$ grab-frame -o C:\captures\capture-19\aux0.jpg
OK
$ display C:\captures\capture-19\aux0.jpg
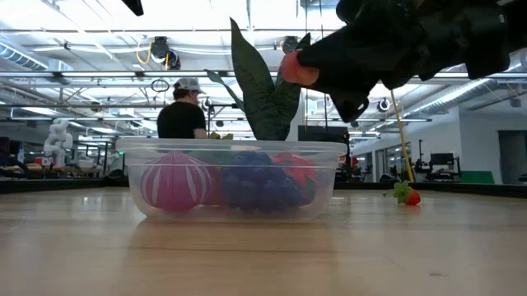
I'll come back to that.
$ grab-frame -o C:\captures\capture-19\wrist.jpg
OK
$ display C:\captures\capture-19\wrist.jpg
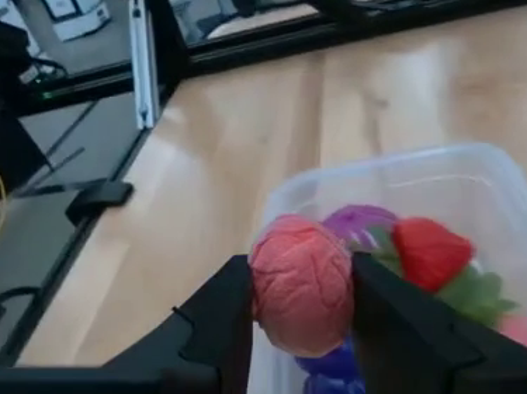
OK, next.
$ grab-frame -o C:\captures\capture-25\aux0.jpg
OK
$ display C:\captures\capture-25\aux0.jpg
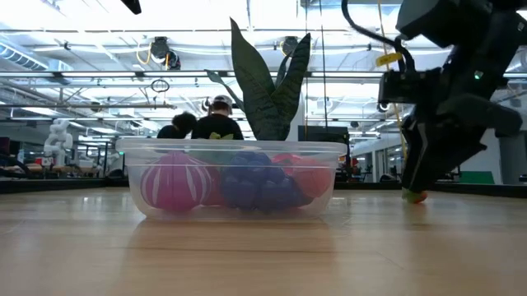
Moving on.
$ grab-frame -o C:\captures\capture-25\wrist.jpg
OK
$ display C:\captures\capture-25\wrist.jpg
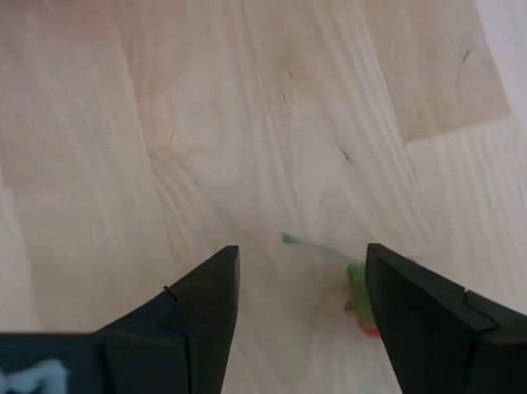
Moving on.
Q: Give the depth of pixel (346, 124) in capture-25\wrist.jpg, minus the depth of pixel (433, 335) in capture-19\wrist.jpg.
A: 0.065 m.
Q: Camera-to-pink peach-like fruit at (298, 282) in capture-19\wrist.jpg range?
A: 0.097 m.
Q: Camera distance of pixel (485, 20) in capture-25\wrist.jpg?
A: 0.142 m.
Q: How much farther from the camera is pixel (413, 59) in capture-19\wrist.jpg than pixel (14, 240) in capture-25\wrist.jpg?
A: 0.336 m.
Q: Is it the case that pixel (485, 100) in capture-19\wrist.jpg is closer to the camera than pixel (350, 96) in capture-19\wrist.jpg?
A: Yes.
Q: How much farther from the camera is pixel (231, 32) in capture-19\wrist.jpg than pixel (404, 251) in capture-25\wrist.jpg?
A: 0.470 m.
